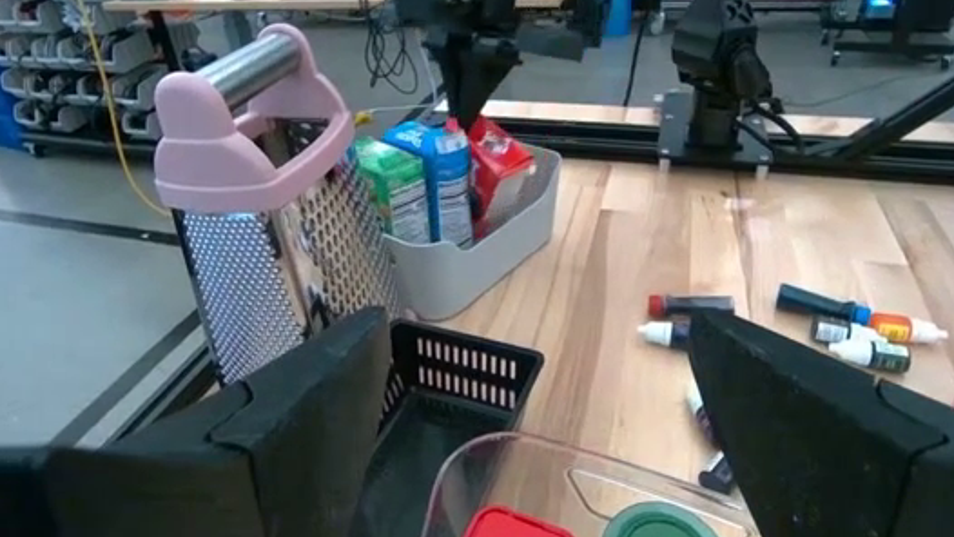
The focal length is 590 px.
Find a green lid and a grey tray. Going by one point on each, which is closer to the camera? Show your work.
Green lid: at (653, 530), depth ≈ 22.0 cm
Grey tray: at (447, 274), depth ≈ 46.4 cm
Compare the depths: 22.0 < 46.4
Closer: green lid
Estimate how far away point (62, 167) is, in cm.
284.8
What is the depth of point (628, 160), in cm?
71.6
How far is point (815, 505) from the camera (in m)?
0.072
